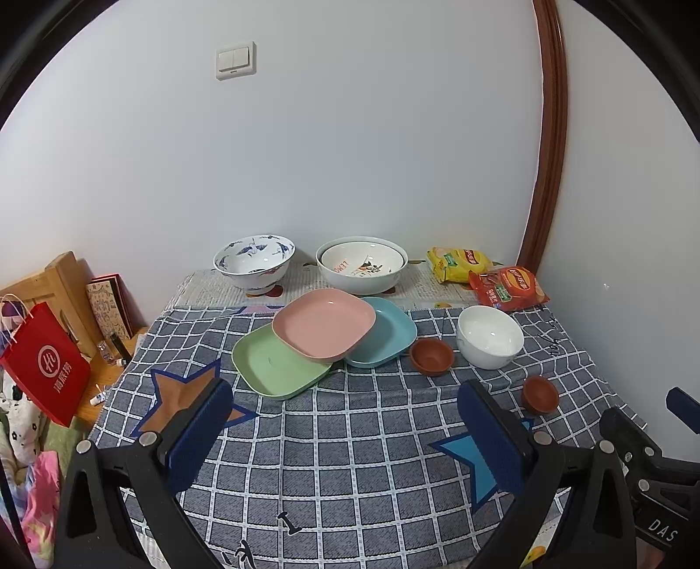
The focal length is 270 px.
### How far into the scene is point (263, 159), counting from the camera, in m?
Its depth is about 0.528 m.

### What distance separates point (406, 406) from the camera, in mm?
Maybe 346 mm.

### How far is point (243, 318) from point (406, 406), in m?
About 0.322 m apart.

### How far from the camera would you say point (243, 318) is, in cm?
I'd say 47.6 cm.

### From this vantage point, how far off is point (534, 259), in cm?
Around 68.0 cm.

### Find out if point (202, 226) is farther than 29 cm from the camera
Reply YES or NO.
YES

